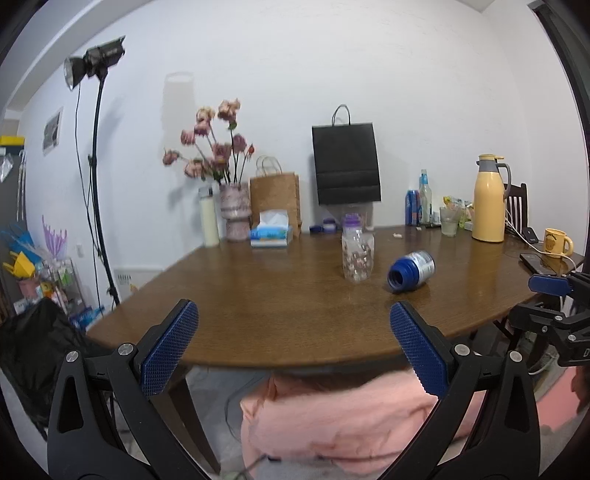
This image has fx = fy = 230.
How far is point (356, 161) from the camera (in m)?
0.848
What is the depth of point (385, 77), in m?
0.864
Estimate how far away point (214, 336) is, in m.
0.297
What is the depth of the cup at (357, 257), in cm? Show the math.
Physical size ≈ 6.4 cm
Opposite edges: (342, 257), (373, 257)
Apparent size = 373 − 342 = 31 px
Depth = focal length × physical size / apparent size = 230 × 6.4 / 31 = 47.5 cm
